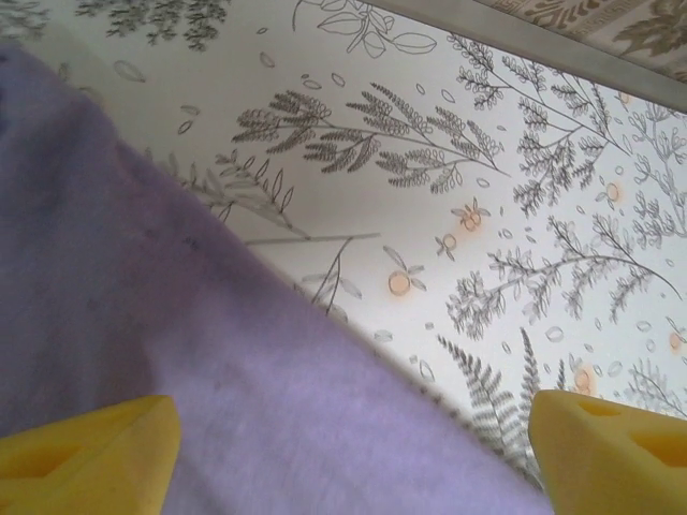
* **the surface at column 185, row 158 observed depth (mm):** 119
* **closer to viewer the surface at column 60, row 322 vs the surface at column 148, row 450:** surface at column 148, row 450
* **estimated depth of the purple cloth at column 161, row 322 (mm):** 112
* **the surface at column 579, row 335 or the surface at column 461, row 452 in front:** surface at column 461, row 452
* **the surface at column 626, row 369 camera depth (mm):** 201
* **true distance the surface at column 60, row 322 to the purple cloth at column 161, row 322 (mm):** 23
* **the surface at column 93, row 138 camera depth (mm):** 108
* **distance the surface at column 185, row 158 to the surface at column 148, row 450 (mm):** 76
